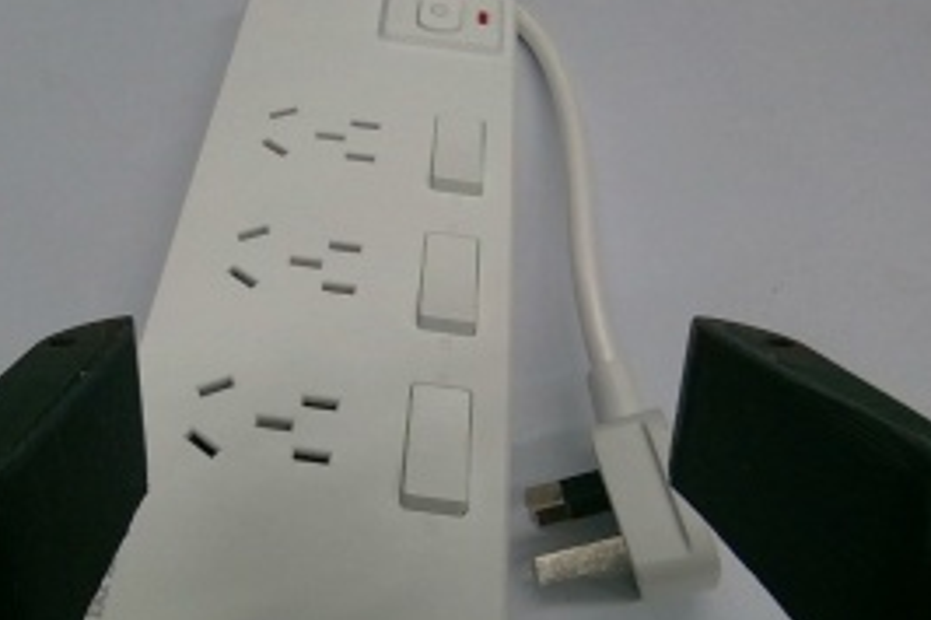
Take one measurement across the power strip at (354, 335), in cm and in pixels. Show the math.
Real span ≈ 8.3 cm
Opposite edges: (156, 311), (510, 354)
Span in pixels = √((510 − 156)² + (354 − 311)²) = 357 px
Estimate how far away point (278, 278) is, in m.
0.184
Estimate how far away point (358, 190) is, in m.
0.199
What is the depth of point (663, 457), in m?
0.155
